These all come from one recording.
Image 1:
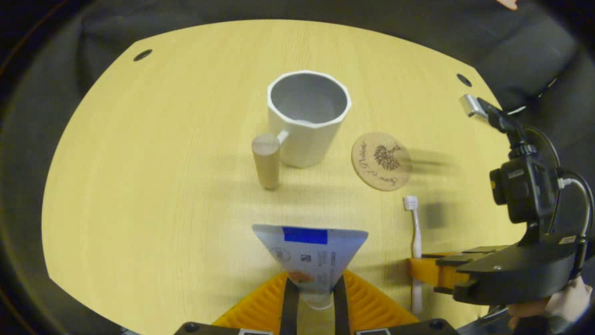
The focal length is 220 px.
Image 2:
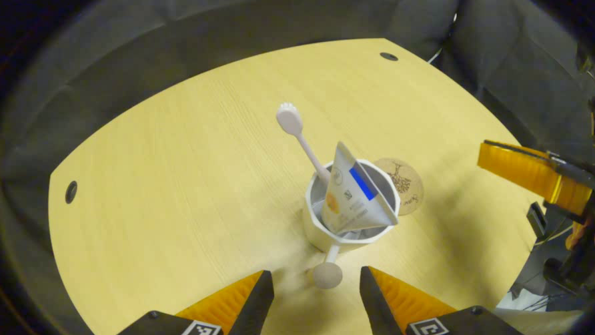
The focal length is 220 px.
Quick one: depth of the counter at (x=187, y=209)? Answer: Around 286 millimeters.
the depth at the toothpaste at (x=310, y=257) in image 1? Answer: About 86 millimeters.
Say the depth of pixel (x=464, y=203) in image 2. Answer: The depth is 297 millimeters.
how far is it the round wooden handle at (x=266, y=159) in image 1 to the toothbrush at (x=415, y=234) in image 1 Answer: Roughly 247 millimeters in a straight line.
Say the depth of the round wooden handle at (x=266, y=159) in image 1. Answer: I'd estimate 192 millimeters.
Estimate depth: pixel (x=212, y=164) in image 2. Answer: Estimated at 332 millimeters.
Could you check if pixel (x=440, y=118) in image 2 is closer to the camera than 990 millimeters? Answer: yes
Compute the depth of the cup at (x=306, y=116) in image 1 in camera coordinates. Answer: Somewhere near 309 millimeters.
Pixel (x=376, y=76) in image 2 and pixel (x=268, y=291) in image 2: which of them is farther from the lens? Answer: pixel (x=376, y=76) in image 2
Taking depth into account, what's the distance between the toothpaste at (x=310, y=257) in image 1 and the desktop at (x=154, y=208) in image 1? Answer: roughly 284 millimeters
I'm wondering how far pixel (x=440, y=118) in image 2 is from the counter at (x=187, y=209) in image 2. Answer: I'd say 569 millimeters.
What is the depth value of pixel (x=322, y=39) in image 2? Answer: 627 millimeters.
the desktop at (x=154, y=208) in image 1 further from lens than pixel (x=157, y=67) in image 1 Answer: no
